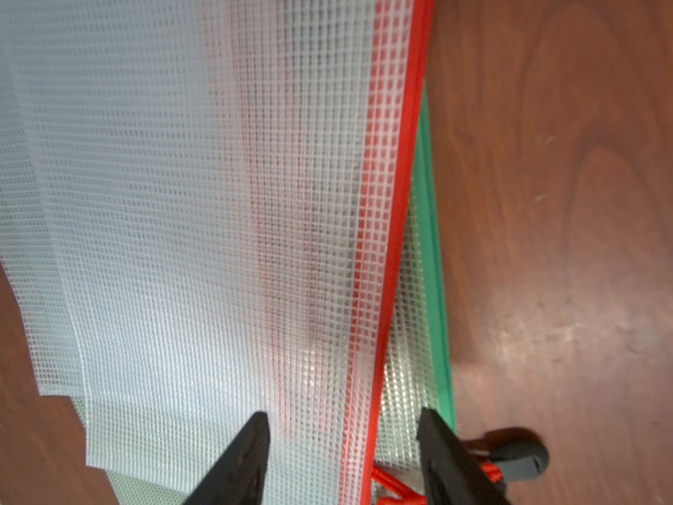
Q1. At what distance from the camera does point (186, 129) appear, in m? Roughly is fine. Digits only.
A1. 0.12

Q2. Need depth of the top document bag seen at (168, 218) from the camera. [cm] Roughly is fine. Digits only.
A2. 13

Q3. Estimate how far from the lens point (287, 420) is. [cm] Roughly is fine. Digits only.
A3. 14

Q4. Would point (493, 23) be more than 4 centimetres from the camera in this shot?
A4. Yes

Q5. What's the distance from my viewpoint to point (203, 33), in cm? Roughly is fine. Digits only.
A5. 10

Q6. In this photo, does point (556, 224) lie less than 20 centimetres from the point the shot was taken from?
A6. Yes

